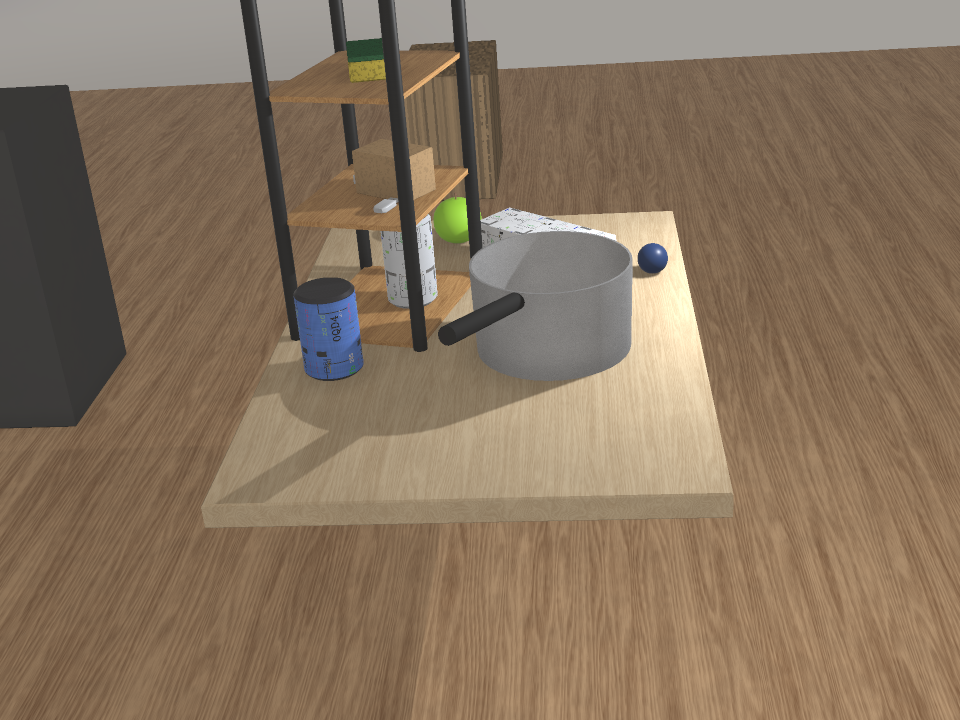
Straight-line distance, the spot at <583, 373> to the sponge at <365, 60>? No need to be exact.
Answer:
0.5 m
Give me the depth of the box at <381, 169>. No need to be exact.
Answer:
1.6 m
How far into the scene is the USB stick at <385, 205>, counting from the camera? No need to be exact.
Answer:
1.6 m
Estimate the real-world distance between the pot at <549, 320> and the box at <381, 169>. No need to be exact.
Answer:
0.3 m
